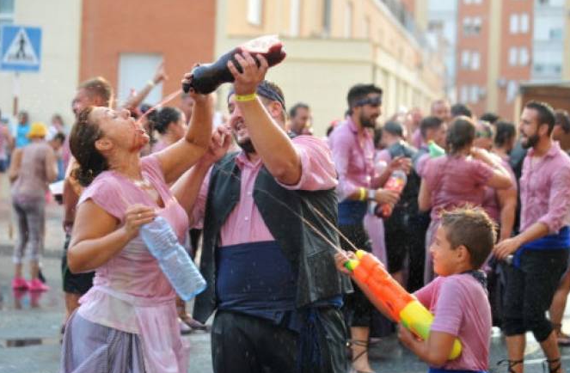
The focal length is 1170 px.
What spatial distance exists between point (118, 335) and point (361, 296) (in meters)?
3.99

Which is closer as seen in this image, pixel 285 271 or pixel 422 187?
pixel 285 271

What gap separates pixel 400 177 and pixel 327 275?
15.9 ft

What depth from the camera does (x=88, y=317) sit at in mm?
4821

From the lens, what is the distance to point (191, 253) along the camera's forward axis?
11.2 m

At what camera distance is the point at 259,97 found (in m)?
4.84

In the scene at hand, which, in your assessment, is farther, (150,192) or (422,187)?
(422,187)

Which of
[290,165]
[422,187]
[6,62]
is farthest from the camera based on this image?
[6,62]

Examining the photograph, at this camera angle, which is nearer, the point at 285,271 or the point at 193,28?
the point at 285,271

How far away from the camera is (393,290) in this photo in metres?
4.69

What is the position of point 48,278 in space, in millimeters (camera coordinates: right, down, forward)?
(-2908, 1126, 14347)

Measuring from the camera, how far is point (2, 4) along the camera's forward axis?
100.0 feet

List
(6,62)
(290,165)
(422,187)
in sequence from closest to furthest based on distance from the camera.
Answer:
1. (290,165)
2. (422,187)
3. (6,62)

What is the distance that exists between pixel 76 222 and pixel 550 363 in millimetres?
4199

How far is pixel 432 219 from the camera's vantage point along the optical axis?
941 centimetres

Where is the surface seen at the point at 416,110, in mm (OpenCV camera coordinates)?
(1563, -904, 13873)

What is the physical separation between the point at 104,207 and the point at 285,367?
992 mm

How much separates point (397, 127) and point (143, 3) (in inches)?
781

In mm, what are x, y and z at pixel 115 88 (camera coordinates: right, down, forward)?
(-4275, -2463, 29477)

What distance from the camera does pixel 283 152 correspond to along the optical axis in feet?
14.9

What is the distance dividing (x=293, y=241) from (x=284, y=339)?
1.33ft

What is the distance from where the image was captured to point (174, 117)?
31.7 ft

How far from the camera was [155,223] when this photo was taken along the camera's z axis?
466cm
